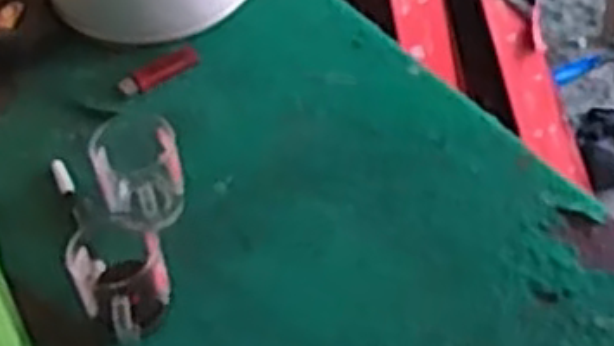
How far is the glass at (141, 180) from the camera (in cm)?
92.3
